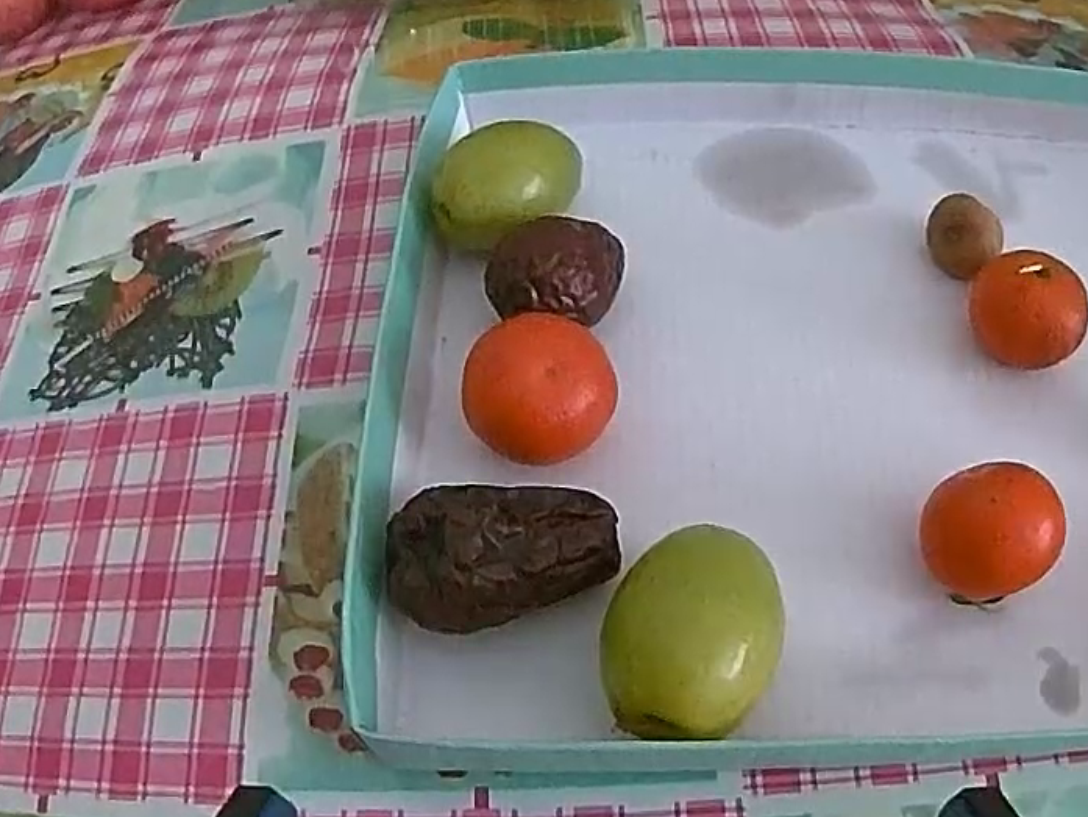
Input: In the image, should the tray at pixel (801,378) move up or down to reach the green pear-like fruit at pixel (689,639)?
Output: Down.
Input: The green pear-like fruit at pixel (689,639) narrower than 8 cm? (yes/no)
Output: Yes.
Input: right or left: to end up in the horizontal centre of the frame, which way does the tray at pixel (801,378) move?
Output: Left.
